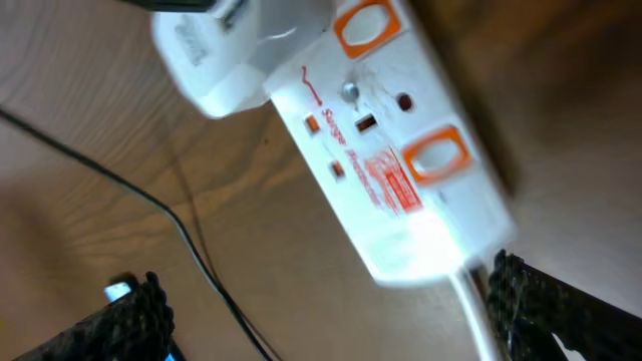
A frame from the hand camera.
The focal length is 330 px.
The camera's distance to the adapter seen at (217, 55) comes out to 0.108 m.
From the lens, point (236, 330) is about 0.279 m away.
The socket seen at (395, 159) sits 0.125 m from the camera.
